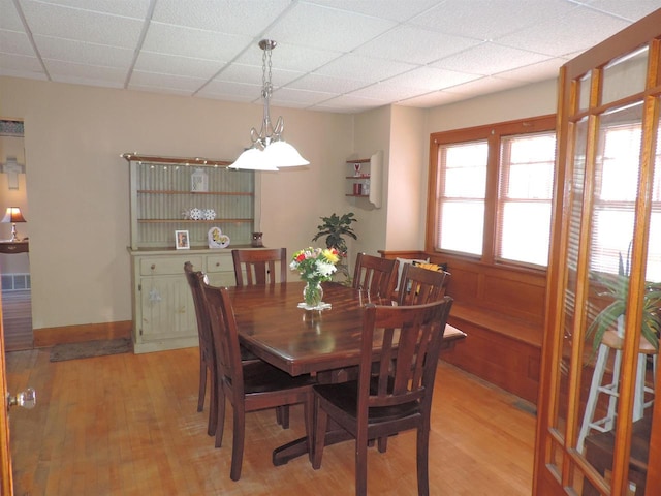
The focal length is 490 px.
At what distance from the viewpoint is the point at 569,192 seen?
5.45 ft

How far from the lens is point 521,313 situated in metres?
4.27

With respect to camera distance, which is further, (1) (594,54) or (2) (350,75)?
(2) (350,75)

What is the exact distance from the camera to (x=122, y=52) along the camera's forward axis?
346cm

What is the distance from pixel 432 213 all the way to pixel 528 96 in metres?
1.57

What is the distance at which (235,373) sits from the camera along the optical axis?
2520 millimetres

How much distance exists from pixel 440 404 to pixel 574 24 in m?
2.62

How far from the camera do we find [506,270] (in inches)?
174

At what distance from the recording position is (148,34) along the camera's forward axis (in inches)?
121

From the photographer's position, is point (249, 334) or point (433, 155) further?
point (433, 155)

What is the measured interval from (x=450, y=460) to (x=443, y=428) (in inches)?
15.4

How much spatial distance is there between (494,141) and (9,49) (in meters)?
3.93

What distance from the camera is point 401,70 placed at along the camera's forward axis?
12.4 feet

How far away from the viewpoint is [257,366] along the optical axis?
114 inches

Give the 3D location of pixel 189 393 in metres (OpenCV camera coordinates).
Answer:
(-1.07, 1.10, 3.70)

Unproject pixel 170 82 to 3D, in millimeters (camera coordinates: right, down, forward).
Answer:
(-1428, -1483, 4352)

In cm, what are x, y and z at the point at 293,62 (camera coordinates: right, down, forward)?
(-27, -138, 362)

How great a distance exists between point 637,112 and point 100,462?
2991 mm

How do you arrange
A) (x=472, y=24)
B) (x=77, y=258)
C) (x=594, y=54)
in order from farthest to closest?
(x=77, y=258)
(x=472, y=24)
(x=594, y=54)

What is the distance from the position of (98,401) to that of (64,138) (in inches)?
98.8

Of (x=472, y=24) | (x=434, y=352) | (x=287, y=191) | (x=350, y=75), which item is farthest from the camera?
(x=287, y=191)

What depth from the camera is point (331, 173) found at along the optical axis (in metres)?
5.89

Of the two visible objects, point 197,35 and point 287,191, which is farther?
point 287,191
